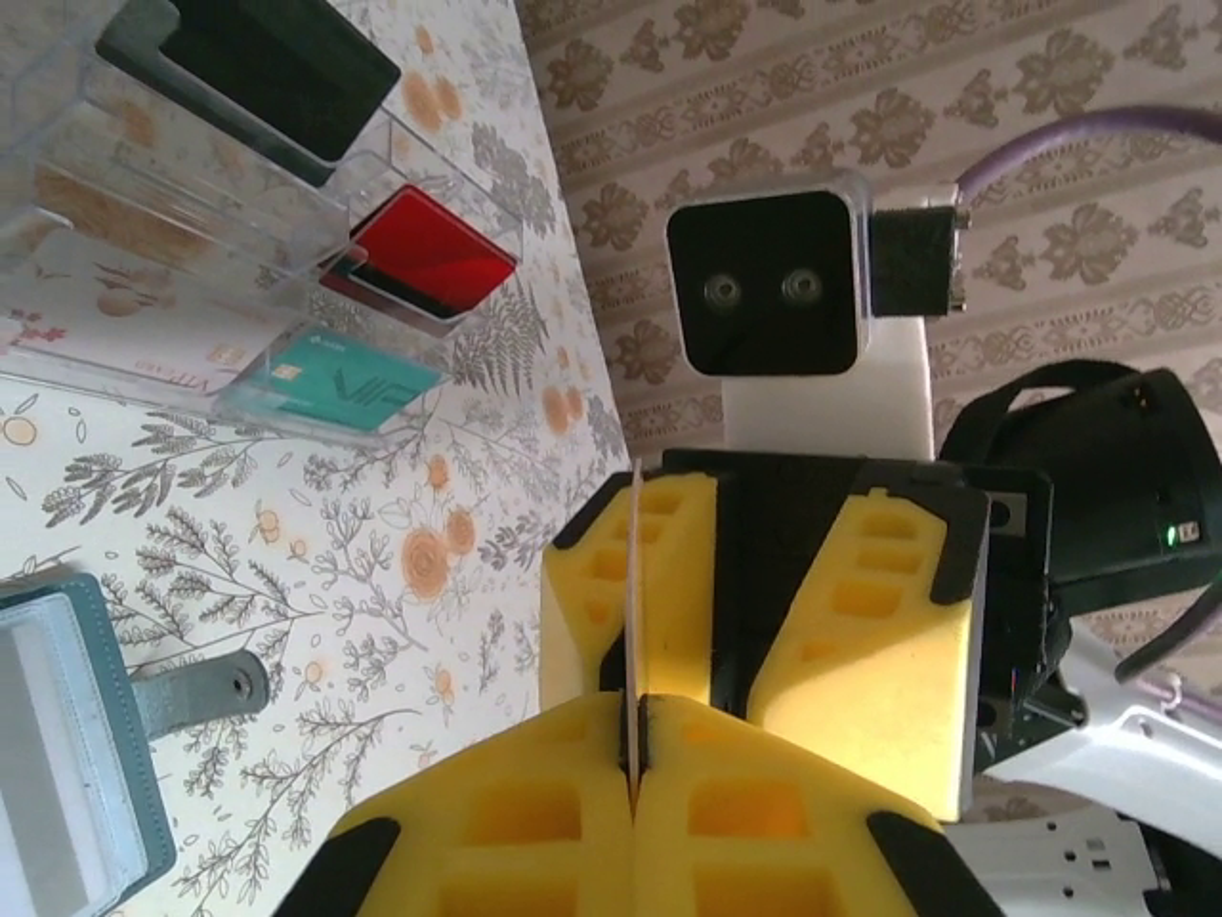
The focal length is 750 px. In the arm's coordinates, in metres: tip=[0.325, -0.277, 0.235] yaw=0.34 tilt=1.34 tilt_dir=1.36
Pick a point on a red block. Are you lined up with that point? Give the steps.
Red block: pixel (422, 251)
Spot straight below the gripper: left of the image
Error right in the image: about 0.085 m
Error up in the image: about 0.222 m
Image right, in the arm's axes = (cos(yaw), sin(yaw)) = (cos(0.34), sin(0.34)) = (0.943, 0.333)
Image up, in the arm's axes = (-sin(yaw), cos(yaw)) = (-0.333, 0.943)
Move = error right * image right + error up * image up = 0.085 * (0.943, 0.333) + 0.222 * (-0.333, 0.943) = (0.006, 0.238) m
Target = tip + move = (0.325, -0.277) + (0.006, 0.238) = (0.331, -0.039) m
Distance to move = sqrt(0.006^2 + 0.238^2) = 0.238 m
Lined up (within 0.02 m)? 0.238 >= 0.02, so no
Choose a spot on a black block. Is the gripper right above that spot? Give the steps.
Black block: pixel (251, 79)
Spot straight below the gripper: left of the image
Error right in the image: about -0.011 m, ignoring height (the point only appears right of the landing spot because of the viewpoint)
Error up in the image: about 0.206 m
Image right, in the arm's axes = (cos(yaw), sin(yaw)) = (cos(0.34), sin(0.34)) = (0.943, 0.333)
Image up, in the arm's axes = (-sin(yaw), cos(yaw)) = (-0.333, 0.943)
Move = error right * image right + error up * image up = -0.011 * (0.943, 0.333) + 0.206 * (-0.333, 0.943) = (-0.079, 0.191) m
Target = tip + move = (0.325, -0.277) + (-0.079, 0.191) = (0.246, -0.086) m
Distance to move = sqrt((-0.079)^2 + 0.191^2) = 0.207 m
Lined up (within 0.02 m)? 0.207 >= 0.02, so no
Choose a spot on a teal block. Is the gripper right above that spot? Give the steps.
Teal block: pixel (335, 373)
Spot straight below the gripper: left of the image
Error right in the image: about 0.094 m
Error up in the image: about 0.179 m
Image right, in the arm's axes = (cos(yaw), sin(yaw)) = (cos(0.34), sin(0.34)) = (0.943, 0.333)
Image up, in the arm's axes = (-sin(yaw), cos(yaw)) = (-0.333, 0.943)
Move = error right * image right + error up * image up = 0.094 * (0.943, 0.333) + 0.179 * (-0.333, 0.943) = (0.029, 0.200) m
Target = tip + move = (0.325, -0.277) + (0.029, 0.200) = (0.354, -0.077) m
Distance to move = sqrt(0.029^2 + 0.200^2) = 0.202 m
Lined up (within 0.02 m)? 0.202 >= 0.02, so no
